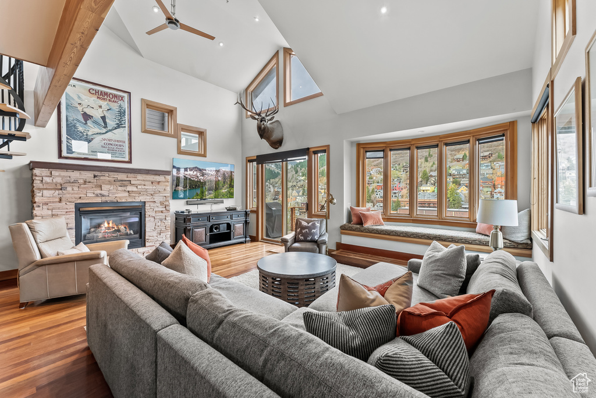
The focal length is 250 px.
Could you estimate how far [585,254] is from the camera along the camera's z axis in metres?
1.22

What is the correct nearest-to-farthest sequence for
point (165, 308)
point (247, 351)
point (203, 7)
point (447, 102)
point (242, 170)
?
point (247, 351)
point (165, 308)
point (447, 102)
point (203, 7)
point (242, 170)

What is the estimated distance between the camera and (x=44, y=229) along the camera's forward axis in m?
3.10

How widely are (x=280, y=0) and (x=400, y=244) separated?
400 cm

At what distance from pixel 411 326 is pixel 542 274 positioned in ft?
3.98

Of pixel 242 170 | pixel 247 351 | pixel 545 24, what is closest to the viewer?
pixel 247 351

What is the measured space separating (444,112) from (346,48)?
1731 mm

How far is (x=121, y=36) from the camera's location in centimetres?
469

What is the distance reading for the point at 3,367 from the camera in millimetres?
1828

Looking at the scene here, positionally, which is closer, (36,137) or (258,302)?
(258,302)

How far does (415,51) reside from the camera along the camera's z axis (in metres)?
3.41

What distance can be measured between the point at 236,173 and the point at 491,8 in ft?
18.2

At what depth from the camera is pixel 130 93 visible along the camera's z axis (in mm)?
4844

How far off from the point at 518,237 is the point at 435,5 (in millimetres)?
2982

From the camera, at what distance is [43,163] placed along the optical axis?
373 centimetres

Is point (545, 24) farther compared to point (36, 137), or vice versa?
point (36, 137)

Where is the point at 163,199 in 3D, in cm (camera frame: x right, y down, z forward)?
(-271, 2, 508)

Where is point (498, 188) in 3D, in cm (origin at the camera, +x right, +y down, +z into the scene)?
(298, -15, 376)

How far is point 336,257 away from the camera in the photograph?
4602 mm

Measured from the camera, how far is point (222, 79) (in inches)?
239

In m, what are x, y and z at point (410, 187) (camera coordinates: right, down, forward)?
(2.08, -0.22, 4.69)

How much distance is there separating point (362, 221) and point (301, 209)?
5.04ft

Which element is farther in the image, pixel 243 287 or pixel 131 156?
pixel 131 156
